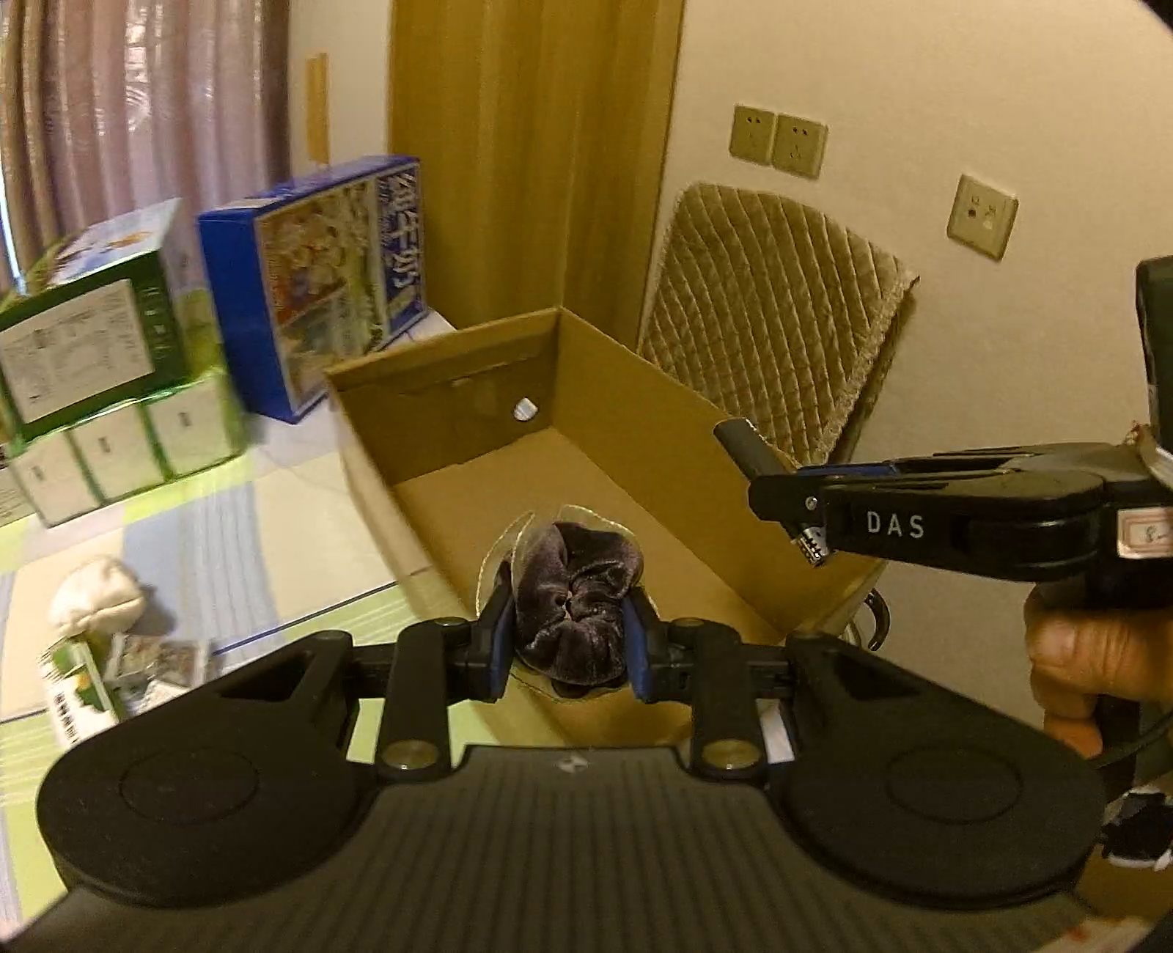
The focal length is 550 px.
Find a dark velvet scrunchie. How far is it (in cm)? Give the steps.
Position in the image: (576, 587)
Edges: (558, 691), (585, 525)
Size in pixels = sqrt((585 - 558)**2 + (691 - 525)**2) = 168 px
Actual size ~ 4.7 cm
Distance = focal length * actual size / size in pixels = 550 * 4.7 / 168 = 15.4 cm
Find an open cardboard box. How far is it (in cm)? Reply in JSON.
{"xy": [637, 396], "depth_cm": 41.8}
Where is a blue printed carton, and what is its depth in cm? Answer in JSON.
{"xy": [331, 279], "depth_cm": 50.3}
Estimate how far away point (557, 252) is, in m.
0.851
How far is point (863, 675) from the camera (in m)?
0.079
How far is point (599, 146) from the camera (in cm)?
77.3
